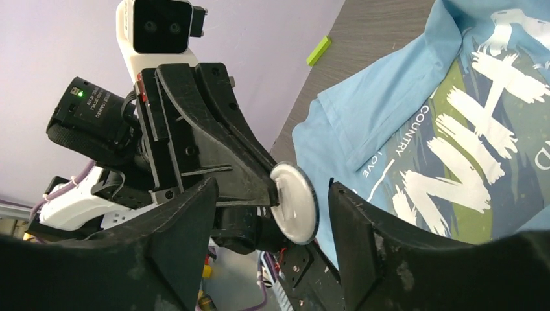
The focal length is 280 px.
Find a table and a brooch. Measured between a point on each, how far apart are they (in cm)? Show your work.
Table: pixel (373, 40), depth ≈ 50.8 cm
Brooch: pixel (295, 202), depth ≈ 14.1 cm
Gap across the image ≈ 28.8 cm
Depth gap = 50.8 - 14.1 = 36.7 cm
Total distance = √(gap across the image² + depth gap²) = √(28.8² + 36.7²) = 46.7 cm
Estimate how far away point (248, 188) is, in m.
0.162
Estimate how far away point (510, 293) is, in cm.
3.9
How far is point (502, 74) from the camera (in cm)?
27.9
